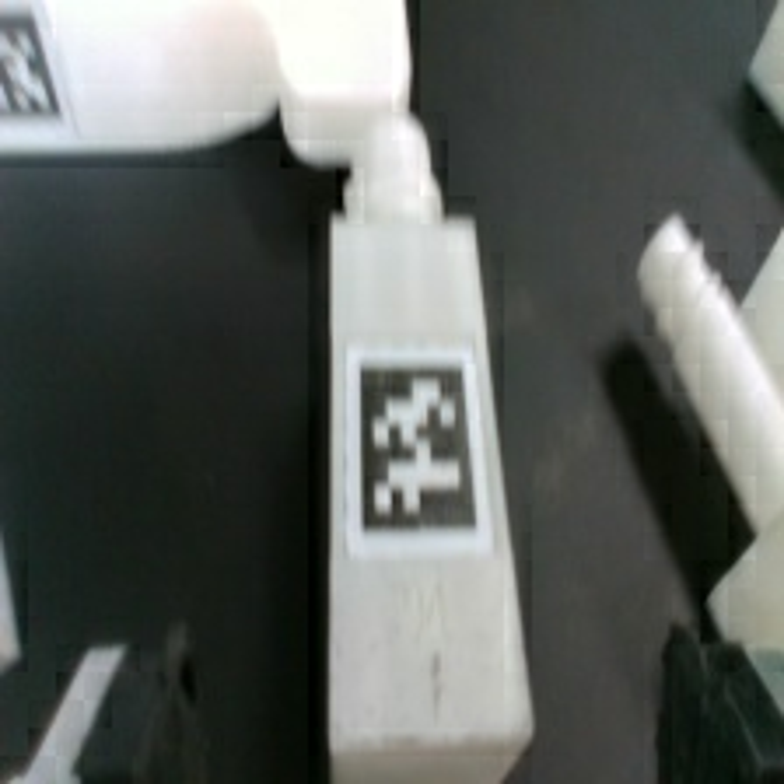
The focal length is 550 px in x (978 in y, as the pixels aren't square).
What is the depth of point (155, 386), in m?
0.13
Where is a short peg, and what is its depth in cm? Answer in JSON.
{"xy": [397, 159], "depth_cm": 12.8}
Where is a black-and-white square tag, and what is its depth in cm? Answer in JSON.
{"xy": [421, 456], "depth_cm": 9.6}
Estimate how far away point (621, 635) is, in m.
0.12
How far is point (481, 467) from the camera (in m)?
0.10
